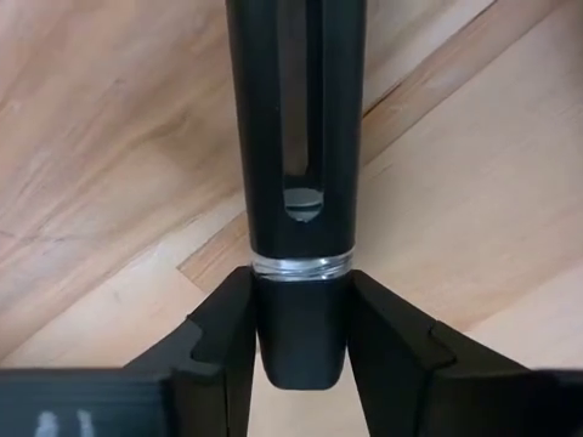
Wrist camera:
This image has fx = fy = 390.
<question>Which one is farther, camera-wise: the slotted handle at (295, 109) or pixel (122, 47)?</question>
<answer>Pixel (122, 47)</answer>
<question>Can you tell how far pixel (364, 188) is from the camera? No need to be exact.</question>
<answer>~5in</answer>
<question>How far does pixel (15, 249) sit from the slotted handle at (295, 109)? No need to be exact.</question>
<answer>~4in</answer>
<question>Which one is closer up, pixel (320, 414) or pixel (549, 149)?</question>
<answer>Pixel (549, 149)</answer>
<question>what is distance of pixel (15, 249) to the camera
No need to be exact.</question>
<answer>~5in</answer>
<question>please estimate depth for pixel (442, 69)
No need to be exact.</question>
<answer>~4in</answer>
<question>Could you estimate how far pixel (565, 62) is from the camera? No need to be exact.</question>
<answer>~4in</answer>
